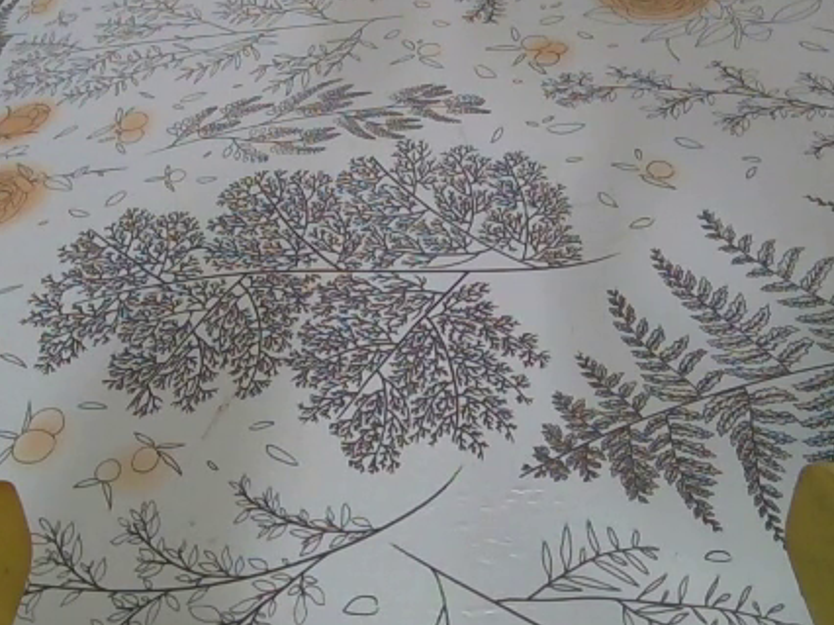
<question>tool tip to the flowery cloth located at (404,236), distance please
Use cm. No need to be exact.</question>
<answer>13</answer>
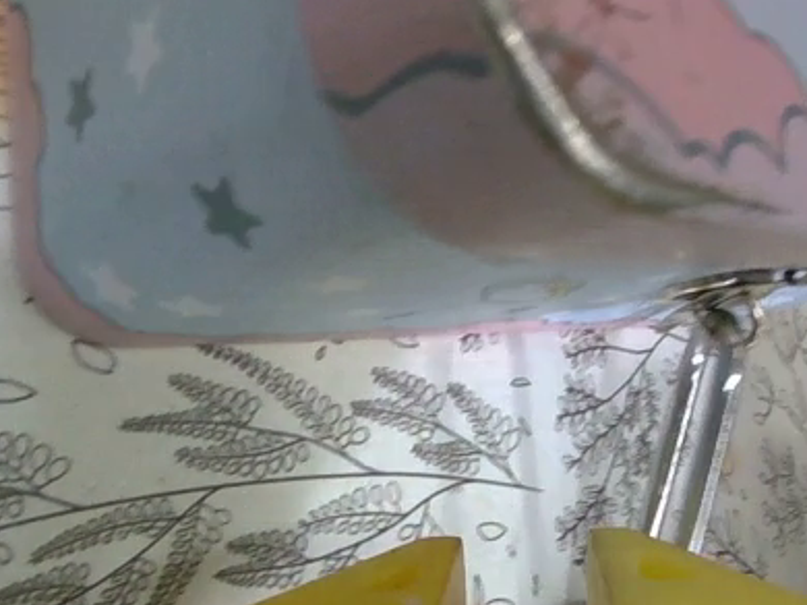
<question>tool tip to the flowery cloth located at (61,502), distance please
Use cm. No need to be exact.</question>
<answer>5</answer>
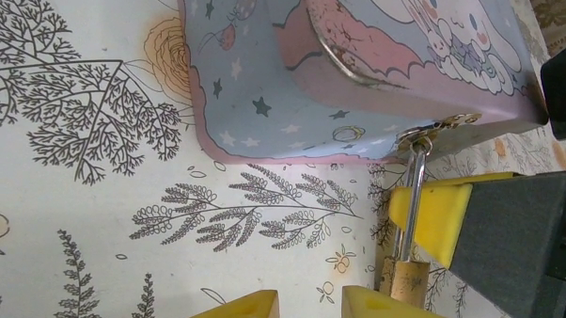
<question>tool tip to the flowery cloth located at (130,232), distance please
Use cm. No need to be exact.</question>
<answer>6</answer>
